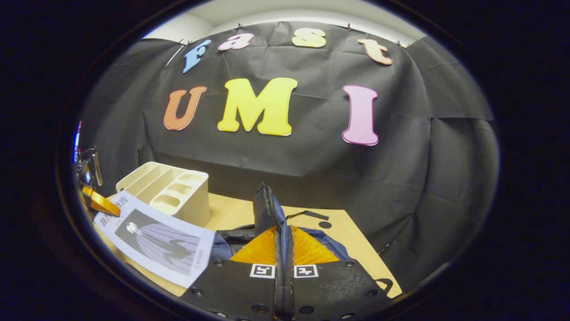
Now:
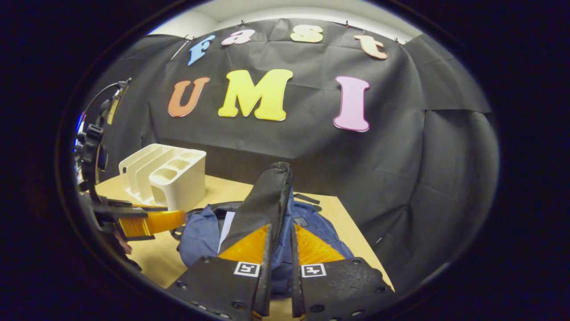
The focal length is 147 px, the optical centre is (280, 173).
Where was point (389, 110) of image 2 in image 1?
[396, 121]
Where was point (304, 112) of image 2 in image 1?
[311, 125]
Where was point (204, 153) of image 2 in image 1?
[205, 176]
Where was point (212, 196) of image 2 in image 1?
[218, 218]
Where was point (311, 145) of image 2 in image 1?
[320, 160]
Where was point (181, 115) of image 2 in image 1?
[178, 128]
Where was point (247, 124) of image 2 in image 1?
[250, 139]
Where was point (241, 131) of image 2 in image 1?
[243, 147]
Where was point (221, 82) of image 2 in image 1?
[219, 92]
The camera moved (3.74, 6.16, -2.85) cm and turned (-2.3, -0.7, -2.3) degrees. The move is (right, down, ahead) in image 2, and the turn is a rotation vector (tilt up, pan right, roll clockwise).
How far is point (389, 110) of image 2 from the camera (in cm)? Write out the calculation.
Same point in image 1: (396, 121)
Lens distortion: too large to triangulate
Depth by eye: about 46.7 cm
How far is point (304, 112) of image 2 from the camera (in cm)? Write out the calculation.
Same point in image 1: (311, 125)
Lens distortion: too large to triangulate
Depth by eye: about 56.9 cm
